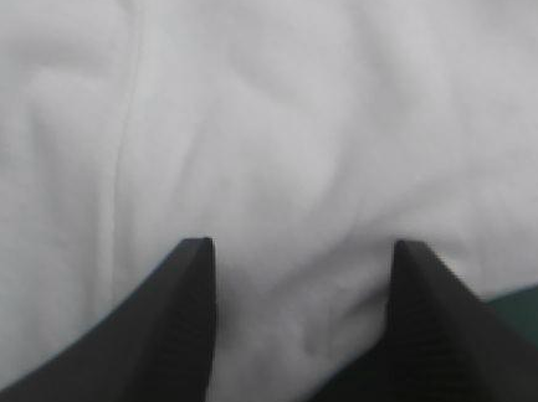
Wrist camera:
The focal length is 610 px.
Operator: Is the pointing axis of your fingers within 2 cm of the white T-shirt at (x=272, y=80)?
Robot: No.
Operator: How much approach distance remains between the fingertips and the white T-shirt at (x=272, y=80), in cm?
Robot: I'd say 2.7 cm.
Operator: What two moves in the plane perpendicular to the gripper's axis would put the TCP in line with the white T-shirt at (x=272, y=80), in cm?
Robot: Shift 0.6 cm left and 3.5 cm up.
